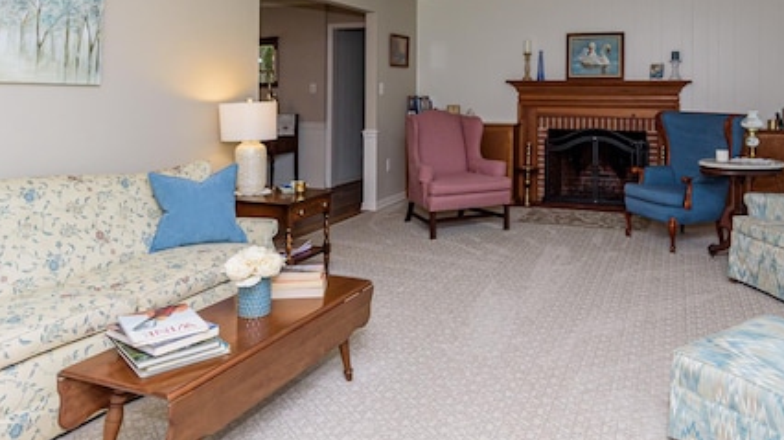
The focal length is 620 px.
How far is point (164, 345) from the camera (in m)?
1.888
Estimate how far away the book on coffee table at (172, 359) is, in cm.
184.5
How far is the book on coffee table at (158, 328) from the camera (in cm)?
194.5
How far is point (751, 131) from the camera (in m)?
4.699
